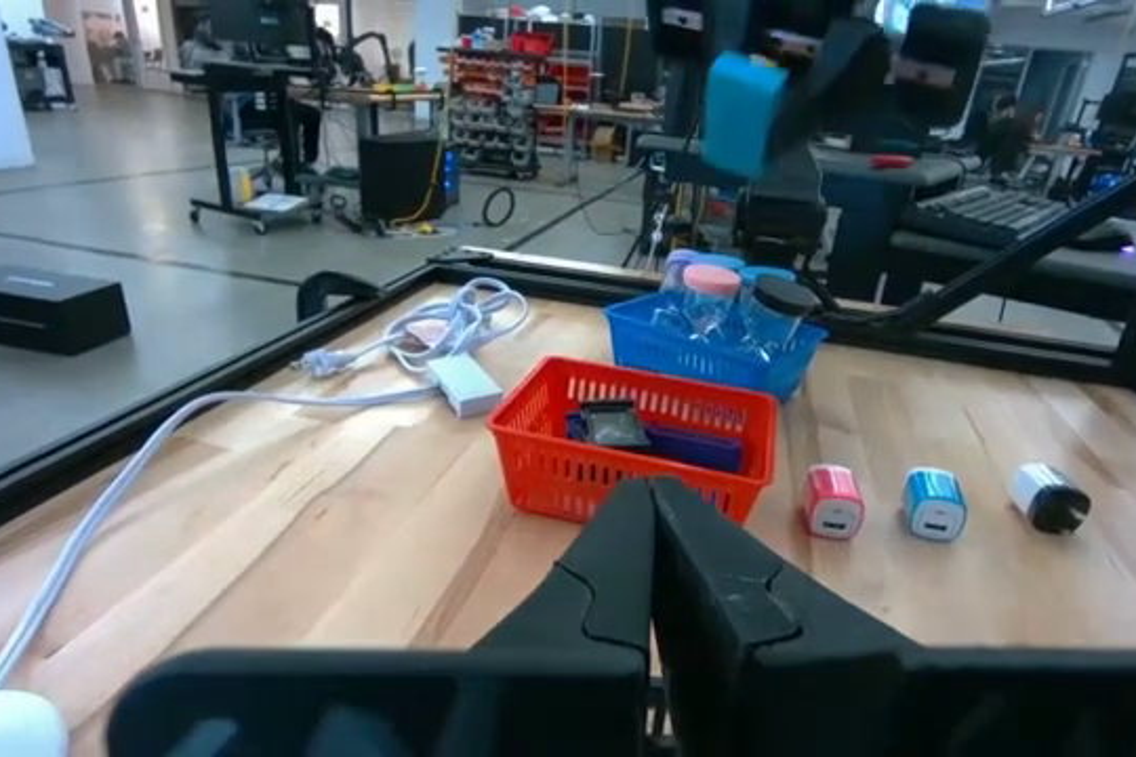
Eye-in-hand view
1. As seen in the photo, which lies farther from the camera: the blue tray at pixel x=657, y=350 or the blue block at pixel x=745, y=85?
blue tray
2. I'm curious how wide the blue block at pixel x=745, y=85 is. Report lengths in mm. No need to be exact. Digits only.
34
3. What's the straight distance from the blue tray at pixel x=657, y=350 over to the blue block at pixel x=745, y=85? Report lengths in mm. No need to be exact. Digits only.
239
